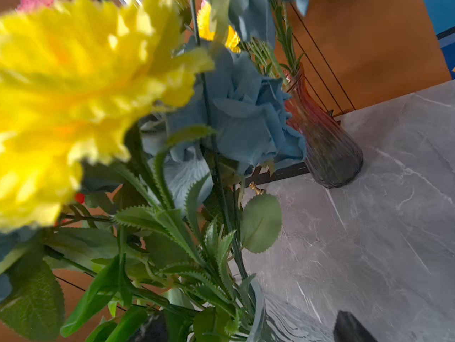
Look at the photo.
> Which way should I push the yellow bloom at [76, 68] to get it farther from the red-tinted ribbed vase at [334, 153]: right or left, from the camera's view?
Left.
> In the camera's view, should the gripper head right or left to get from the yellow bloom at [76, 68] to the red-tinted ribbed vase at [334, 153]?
Right.
